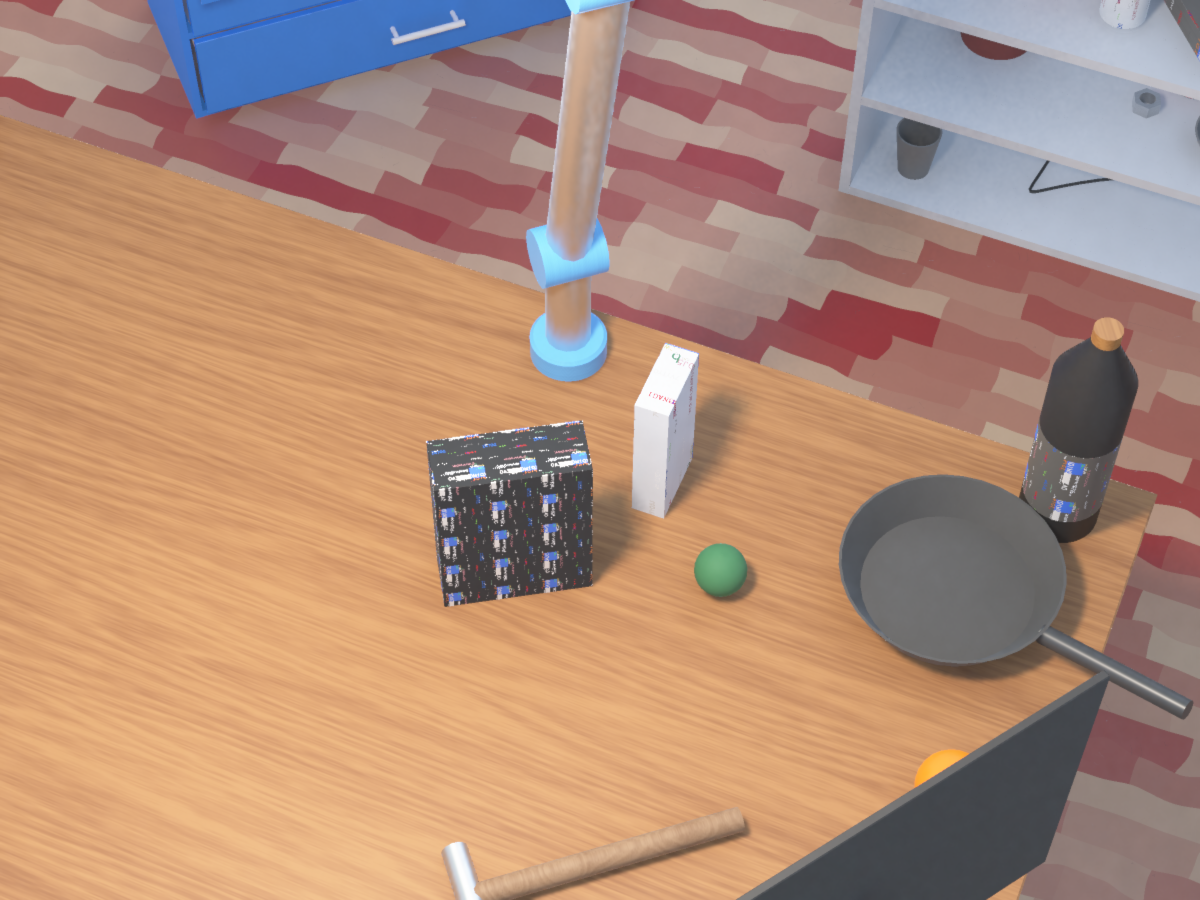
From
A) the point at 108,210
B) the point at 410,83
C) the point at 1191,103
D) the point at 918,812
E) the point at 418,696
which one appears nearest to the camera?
the point at 918,812

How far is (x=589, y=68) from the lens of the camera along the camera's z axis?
2.158m

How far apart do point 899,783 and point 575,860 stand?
13.48 inches

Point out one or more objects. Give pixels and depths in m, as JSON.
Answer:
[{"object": "pan", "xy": [967, 579], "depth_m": 2.476}]

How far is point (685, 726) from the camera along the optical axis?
2.370 m

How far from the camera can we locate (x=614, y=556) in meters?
2.496

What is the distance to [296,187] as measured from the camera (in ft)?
11.984

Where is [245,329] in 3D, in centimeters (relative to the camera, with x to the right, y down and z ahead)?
(-41.2, -14.0, 268.3)

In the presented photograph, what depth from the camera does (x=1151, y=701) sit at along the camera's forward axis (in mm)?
2324

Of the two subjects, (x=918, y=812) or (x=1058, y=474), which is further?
(x=1058, y=474)

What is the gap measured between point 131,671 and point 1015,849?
927 millimetres

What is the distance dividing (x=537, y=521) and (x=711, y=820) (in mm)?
350

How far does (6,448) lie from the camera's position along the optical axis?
101.50 inches

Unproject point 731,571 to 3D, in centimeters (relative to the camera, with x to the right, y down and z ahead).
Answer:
(13.8, 12.8, 242.5)

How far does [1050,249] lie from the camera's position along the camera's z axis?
140.35 inches

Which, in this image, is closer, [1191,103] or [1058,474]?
[1058,474]

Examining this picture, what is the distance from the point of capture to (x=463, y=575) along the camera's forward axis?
7.917 feet

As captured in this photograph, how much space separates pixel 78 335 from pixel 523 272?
1.009 m
